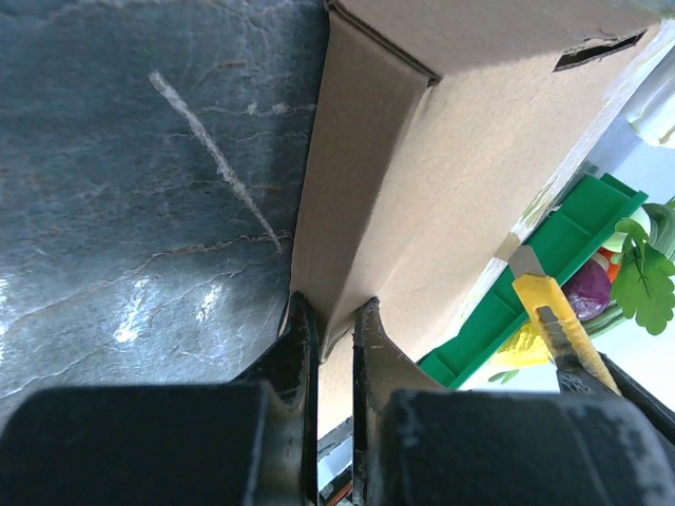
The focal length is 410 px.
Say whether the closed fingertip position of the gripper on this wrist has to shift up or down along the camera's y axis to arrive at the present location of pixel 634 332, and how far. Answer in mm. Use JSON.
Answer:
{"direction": "down", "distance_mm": 116}

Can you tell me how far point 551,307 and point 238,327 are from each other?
6.08 inches

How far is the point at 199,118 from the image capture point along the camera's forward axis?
7.6 centimetres

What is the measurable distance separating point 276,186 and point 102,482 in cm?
8.2

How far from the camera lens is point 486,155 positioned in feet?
0.340

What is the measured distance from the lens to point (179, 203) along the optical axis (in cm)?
8.6

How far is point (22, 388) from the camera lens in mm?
92

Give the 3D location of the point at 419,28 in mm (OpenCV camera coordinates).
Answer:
(13, -39, 71)

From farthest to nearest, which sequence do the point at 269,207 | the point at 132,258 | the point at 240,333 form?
the point at 240,333 > the point at 269,207 > the point at 132,258

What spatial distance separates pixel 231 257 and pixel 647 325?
0.435 metres

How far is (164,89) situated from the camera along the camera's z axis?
6.7cm

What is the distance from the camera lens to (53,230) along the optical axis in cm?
7.1

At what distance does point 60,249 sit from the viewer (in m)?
0.074

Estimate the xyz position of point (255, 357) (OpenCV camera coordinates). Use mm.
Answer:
(-37, 43, 171)

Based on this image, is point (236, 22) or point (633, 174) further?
point (633, 174)

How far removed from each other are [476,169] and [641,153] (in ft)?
2.380

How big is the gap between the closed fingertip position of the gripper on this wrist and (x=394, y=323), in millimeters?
31

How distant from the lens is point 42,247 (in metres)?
0.072

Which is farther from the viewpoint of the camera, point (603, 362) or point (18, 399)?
point (603, 362)

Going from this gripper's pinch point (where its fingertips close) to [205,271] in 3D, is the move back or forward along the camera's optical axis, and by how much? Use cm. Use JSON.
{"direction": "back", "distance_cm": 4.1}

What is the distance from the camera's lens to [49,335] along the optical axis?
86 mm

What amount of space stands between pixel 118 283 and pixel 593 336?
0.554 meters

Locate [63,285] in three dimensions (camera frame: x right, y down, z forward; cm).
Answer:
(-5.5, 0.6, 8.0)

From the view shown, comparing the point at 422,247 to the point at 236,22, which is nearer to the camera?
the point at 236,22

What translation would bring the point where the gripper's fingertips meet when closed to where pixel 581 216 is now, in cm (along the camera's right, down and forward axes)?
(26.4, -6.1, 30.3)

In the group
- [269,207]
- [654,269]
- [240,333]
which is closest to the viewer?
[269,207]

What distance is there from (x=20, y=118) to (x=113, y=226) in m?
0.026
